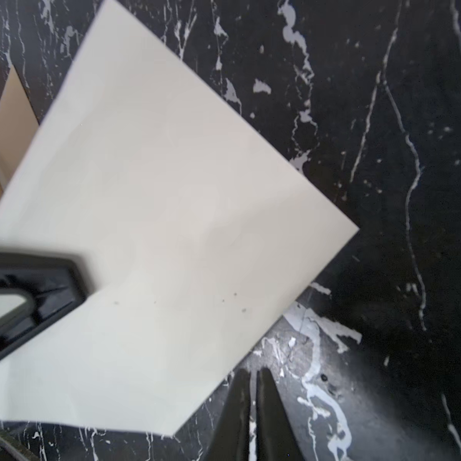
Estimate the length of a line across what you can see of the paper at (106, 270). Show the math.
Physical size ≈ 11.3 cm
Edges: (9, 183), (224, 377)
Size in pixels = √((224 - 9)² + (377 - 183)²) = 290 px
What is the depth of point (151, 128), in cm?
8.0
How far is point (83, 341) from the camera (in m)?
0.097
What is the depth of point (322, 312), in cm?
11.6
